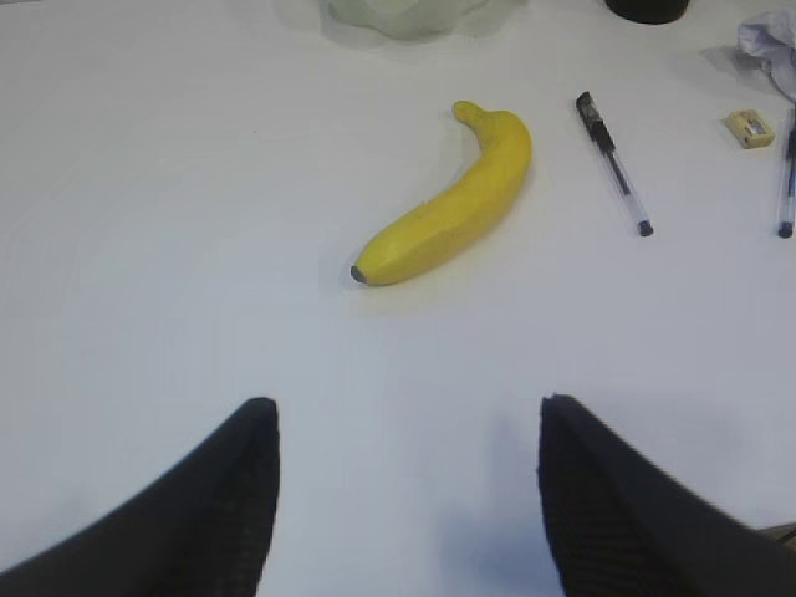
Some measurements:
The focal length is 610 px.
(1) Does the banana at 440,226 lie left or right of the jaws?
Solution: Right
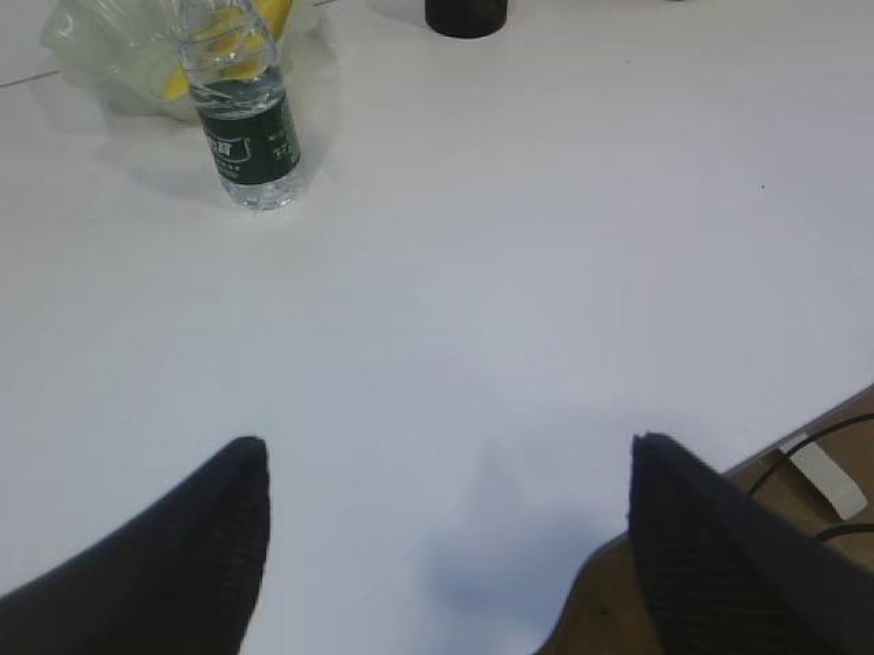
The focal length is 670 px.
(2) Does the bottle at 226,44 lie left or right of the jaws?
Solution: Left
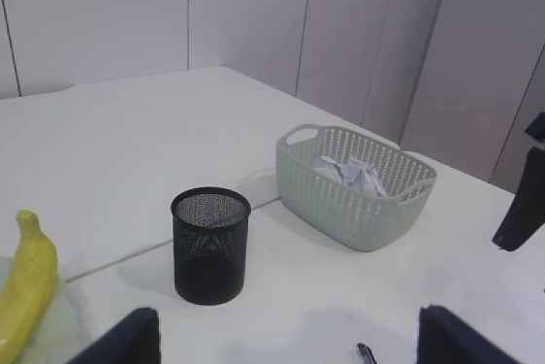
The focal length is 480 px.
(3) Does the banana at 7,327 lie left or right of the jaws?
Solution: Left
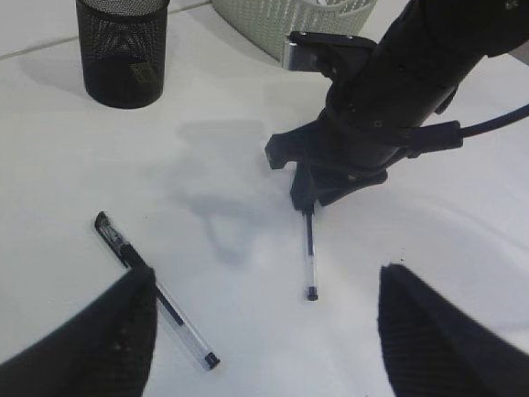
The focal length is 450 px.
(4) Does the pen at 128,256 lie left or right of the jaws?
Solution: Left
